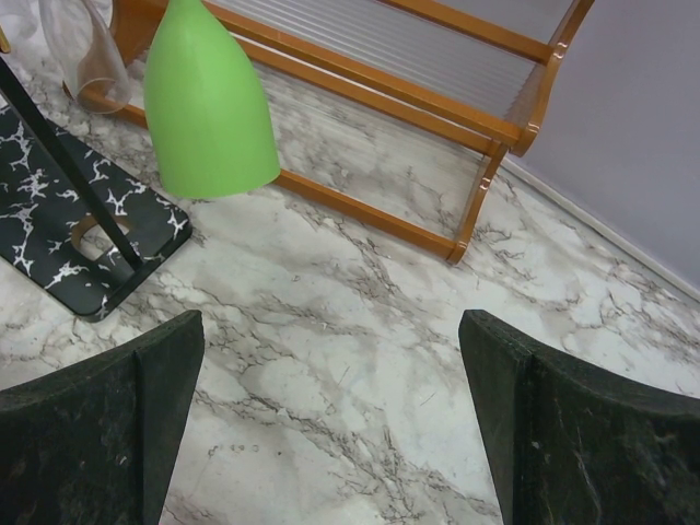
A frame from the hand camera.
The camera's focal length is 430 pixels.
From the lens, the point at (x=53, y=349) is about 385 millimeters away.
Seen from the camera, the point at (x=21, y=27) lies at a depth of 560 millimeters.
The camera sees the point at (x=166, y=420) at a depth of 117 millimeters.
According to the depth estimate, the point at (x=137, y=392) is 101 millimeters from the camera.
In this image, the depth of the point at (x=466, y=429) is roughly 401 millimeters.
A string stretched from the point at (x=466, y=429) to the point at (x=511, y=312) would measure 137 millimeters.
